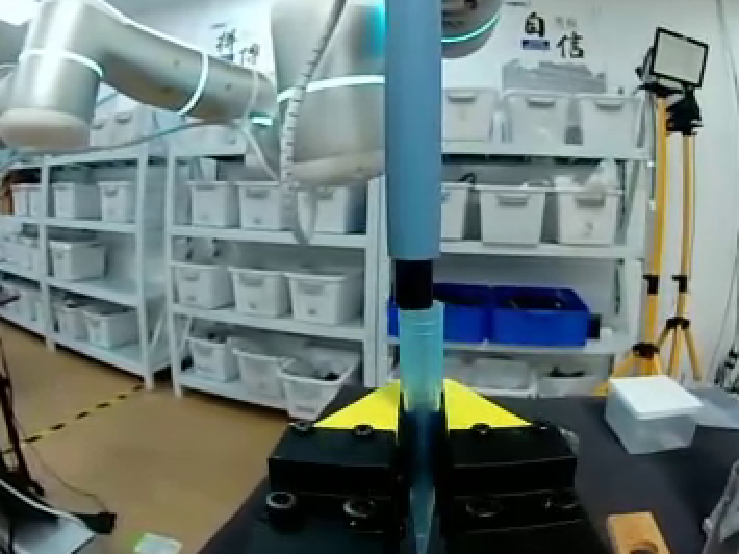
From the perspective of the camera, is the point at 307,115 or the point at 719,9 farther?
the point at 719,9

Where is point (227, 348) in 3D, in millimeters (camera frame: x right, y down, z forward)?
(-762, 394, 2261)

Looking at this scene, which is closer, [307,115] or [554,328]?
[307,115]

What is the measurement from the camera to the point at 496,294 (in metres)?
2.216

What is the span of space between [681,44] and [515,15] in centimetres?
113.6

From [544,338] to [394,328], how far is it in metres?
0.642

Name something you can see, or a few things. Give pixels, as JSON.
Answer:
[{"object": "test tube", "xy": [731, 523]}]

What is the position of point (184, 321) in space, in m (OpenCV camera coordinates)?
(-1.129, 0.292, 2.504)

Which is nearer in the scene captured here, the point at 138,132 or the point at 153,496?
the point at 153,496

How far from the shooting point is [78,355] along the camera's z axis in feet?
8.844

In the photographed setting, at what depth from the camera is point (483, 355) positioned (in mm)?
2155

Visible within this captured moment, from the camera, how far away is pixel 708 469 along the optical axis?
1.260ft

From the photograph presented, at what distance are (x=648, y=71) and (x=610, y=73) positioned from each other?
0.811 m

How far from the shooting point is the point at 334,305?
1985mm

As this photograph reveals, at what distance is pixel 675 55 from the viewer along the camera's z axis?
1.228m

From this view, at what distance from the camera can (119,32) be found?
41.5cm

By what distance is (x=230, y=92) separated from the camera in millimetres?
599

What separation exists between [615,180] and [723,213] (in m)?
1.134
